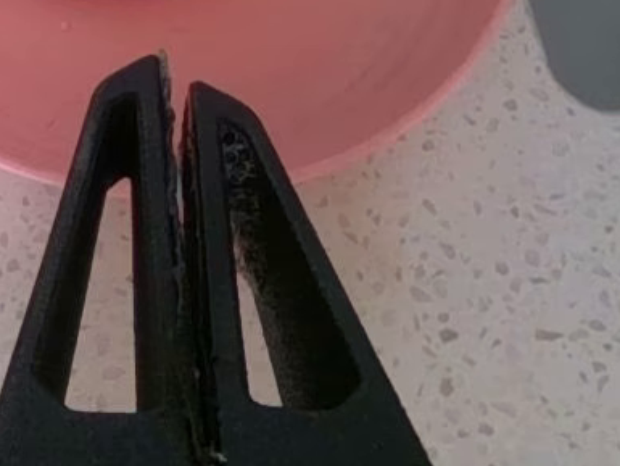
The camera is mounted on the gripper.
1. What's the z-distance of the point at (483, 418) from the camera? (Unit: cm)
Around 26.3 centimetres.
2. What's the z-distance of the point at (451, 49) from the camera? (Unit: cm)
Around 26.3 centimetres.
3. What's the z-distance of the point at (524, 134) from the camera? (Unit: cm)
Around 29.3 centimetres.
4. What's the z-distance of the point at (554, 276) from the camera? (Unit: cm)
Around 28.0 centimetres.
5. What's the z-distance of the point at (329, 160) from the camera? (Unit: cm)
Around 24.5 centimetres.
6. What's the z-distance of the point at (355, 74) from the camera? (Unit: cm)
Around 26.1 centimetres.
